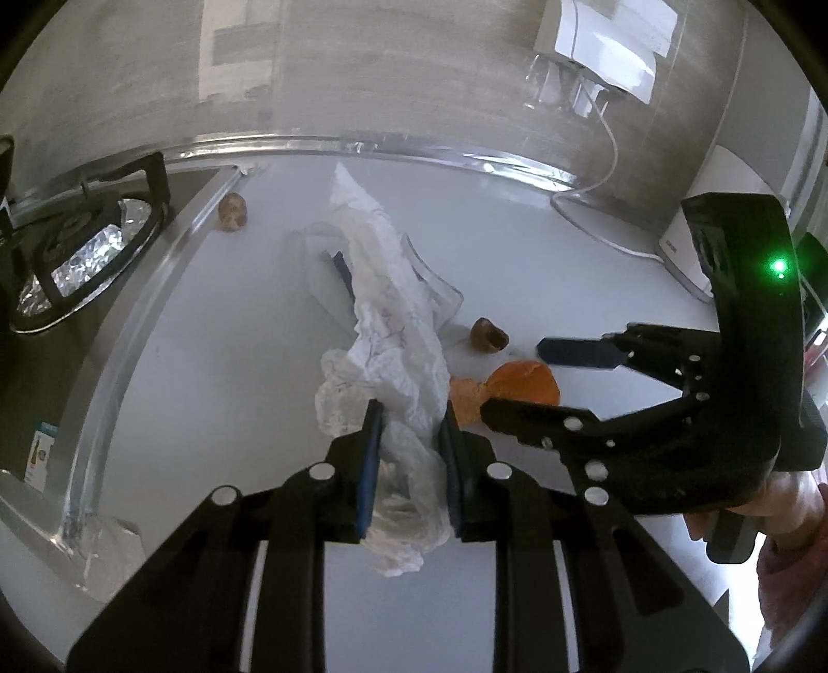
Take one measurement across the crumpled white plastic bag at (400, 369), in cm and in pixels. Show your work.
Real size: about 5.0 cm
Endpoints: (322, 371), (446, 368)
Apparent size = sqrt((446 - 322)^2 + (371 - 368)^2) = 124 px
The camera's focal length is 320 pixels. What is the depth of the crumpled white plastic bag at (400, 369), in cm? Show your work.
Distance = focal length * real size / apparent size = 320 * 5.0 / 124 = 12.9 cm
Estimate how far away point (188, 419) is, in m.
0.131
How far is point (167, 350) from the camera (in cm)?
15.3
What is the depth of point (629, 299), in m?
0.285
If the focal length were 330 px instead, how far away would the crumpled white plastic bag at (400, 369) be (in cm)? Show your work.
Distance = focal length * real size / apparent size = 330 * 5.0 / 124 = 13.3 cm
